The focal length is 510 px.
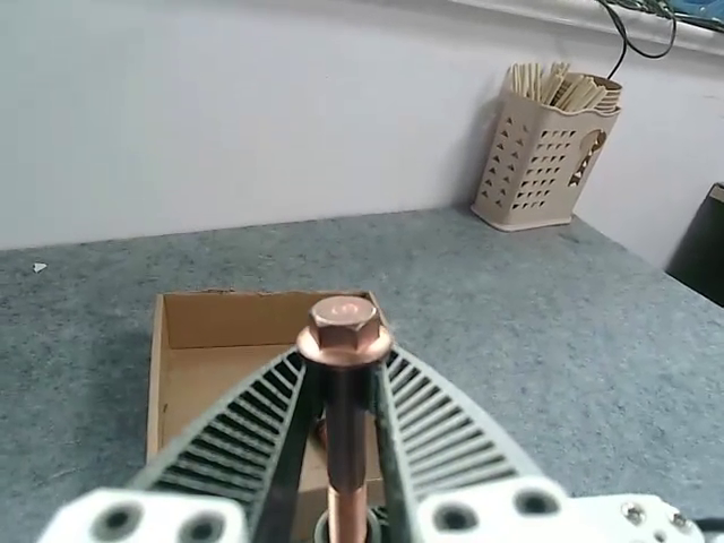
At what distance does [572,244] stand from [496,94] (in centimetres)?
21.8

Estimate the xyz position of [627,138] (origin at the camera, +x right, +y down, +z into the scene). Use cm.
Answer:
(42.0, -21.0, 81.1)

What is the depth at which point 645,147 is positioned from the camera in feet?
2.79

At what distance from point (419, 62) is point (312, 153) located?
14.8cm

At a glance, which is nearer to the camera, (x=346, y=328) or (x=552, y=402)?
(x=346, y=328)

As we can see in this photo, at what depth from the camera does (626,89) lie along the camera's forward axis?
2.451ft

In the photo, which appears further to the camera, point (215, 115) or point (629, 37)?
point (629, 37)

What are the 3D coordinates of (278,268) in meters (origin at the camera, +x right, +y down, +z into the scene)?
(-0.078, -0.003, 0.481)

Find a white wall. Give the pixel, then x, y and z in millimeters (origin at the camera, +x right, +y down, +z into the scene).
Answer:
(226, 112), at (-120, -142, 457)

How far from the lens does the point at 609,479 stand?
0.35 metres

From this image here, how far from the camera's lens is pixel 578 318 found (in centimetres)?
51.8

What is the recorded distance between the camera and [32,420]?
0.30 metres

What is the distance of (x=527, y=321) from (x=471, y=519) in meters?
0.45

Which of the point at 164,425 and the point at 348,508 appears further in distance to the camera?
the point at 164,425

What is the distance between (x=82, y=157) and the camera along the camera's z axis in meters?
0.41

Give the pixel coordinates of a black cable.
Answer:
(626,40)

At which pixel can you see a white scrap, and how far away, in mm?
(40, 267), 412 mm

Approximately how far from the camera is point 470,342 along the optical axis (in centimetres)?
44.9

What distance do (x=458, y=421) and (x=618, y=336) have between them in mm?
475

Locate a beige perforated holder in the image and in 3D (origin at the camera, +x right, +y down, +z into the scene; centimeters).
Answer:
[541,158], at (22.3, -13.9, 63.4)

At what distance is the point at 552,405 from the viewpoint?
40.2cm
